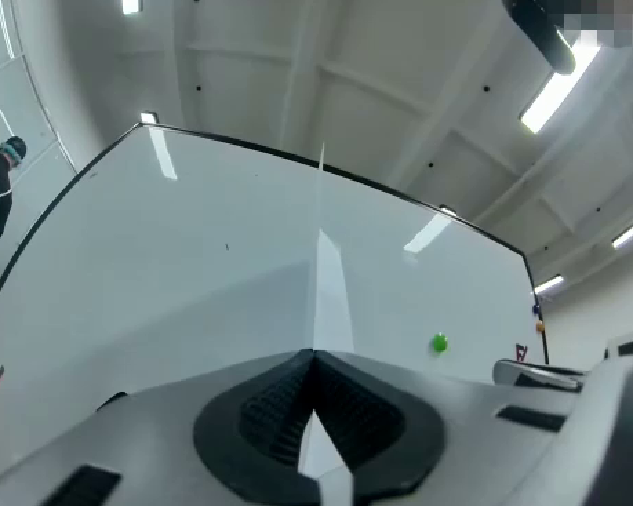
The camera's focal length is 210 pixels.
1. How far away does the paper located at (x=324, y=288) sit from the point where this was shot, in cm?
31.1 cm
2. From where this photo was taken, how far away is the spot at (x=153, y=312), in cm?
23.2 cm
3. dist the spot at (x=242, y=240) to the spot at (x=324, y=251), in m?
0.136 m
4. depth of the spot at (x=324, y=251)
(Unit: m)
0.346 m
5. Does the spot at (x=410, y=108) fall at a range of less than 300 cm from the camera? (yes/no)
yes
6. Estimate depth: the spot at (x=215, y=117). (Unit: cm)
244.3 cm
